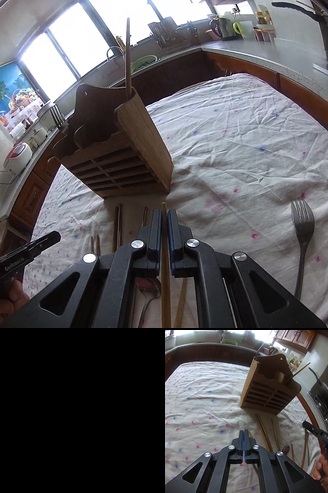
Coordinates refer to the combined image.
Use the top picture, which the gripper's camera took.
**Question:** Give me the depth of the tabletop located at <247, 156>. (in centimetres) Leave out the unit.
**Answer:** 20.5

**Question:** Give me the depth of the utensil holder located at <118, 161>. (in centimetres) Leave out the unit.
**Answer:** 19.2

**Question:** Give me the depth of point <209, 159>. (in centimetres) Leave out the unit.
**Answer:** 23.6

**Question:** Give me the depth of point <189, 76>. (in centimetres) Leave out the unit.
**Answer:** 114.5

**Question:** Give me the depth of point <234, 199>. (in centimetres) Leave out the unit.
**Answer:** 17.4

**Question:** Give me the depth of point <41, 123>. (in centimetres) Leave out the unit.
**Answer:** 149.4

